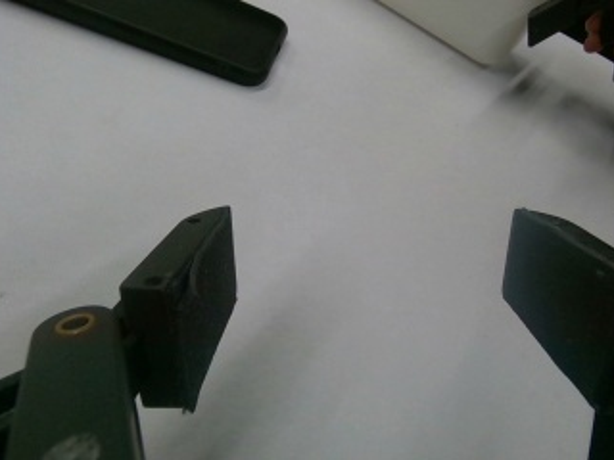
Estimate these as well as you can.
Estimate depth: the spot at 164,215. 16.7 cm or so.
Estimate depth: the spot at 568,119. 33.1 cm or so.
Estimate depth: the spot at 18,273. 13.8 cm or so.
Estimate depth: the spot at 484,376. 16.1 cm or so.
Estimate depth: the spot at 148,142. 18.9 cm or so.
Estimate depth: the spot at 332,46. 29.4 cm or so.
